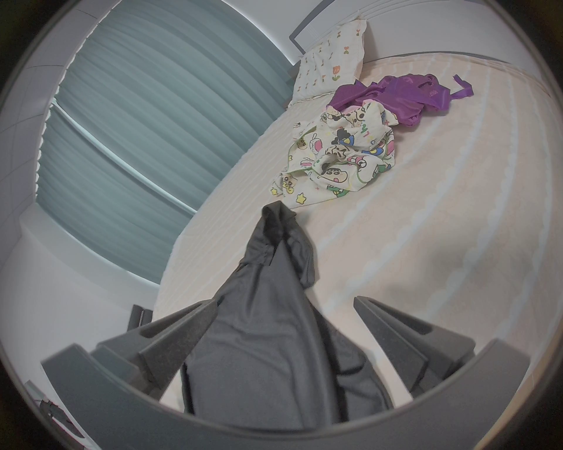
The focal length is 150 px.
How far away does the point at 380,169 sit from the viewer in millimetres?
200

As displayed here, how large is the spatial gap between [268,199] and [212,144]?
124.7 centimetres

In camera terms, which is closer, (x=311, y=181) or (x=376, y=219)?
(x=376, y=219)

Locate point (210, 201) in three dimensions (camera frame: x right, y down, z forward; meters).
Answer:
(-0.507, -0.171, 1.024)

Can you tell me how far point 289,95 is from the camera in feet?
4.04

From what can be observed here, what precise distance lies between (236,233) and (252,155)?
0.62m

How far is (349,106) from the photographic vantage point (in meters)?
0.25

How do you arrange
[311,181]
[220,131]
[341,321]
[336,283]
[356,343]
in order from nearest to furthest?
[356,343] < [341,321] < [336,283] < [311,181] < [220,131]

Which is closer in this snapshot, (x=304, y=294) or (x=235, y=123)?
(x=304, y=294)

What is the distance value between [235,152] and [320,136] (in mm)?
1302

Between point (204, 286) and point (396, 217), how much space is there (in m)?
0.49

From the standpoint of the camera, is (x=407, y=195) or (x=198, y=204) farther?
(x=198, y=204)

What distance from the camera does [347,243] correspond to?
0.649 feet

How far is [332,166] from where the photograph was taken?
0.25 m

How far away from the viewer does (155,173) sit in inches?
47.14

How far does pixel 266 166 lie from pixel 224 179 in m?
0.65

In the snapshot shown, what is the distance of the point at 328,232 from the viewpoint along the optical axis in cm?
22.8

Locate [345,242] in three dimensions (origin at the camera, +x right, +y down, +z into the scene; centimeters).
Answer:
(8.9, 2.4, 20.1)

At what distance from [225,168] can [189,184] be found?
415 mm

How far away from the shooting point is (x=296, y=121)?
0.66 metres

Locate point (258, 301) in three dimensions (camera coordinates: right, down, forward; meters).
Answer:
(-0.039, 0.130, 0.241)

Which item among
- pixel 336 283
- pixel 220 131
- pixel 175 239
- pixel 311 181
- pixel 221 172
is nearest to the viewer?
pixel 336 283

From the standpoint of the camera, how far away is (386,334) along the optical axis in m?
0.05
